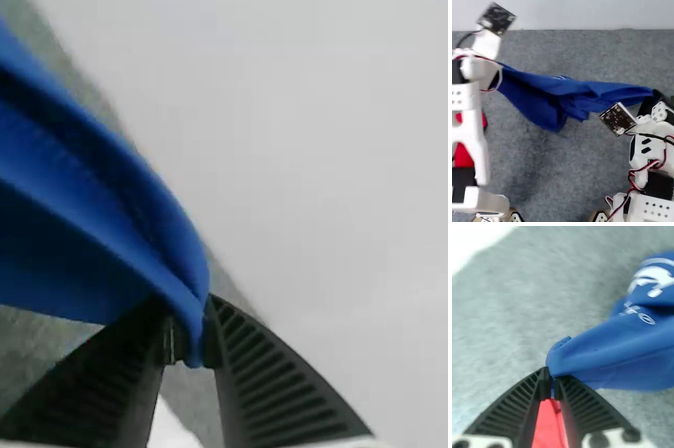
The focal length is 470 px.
The depth of the spot at (327, 239) is 581 mm.
Taking the spot at (352, 66) as the reference, the spot at (295, 216) is farther away by 122 mm.
For the spot at (265, 29) versus the spot at (239, 268), closer to the camera is the spot at (265, 29).
